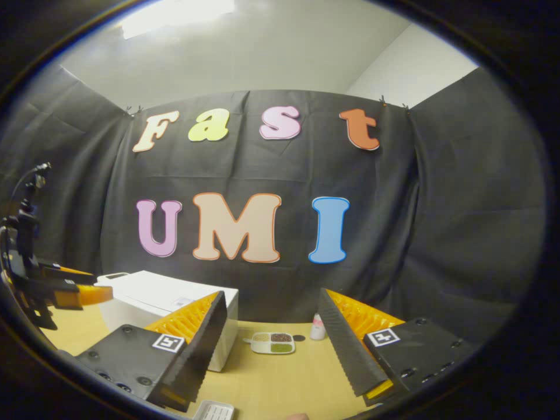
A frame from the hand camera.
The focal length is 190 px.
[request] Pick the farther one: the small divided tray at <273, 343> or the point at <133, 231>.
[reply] The point at <133, 231>.
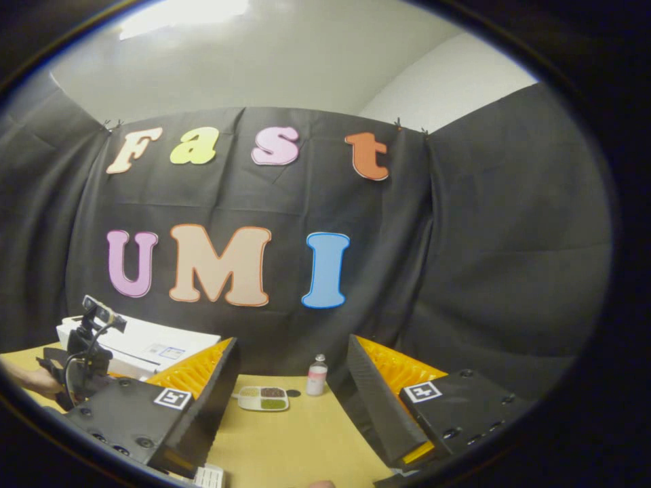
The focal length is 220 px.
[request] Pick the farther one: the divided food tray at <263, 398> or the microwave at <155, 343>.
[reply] The divided food tray.
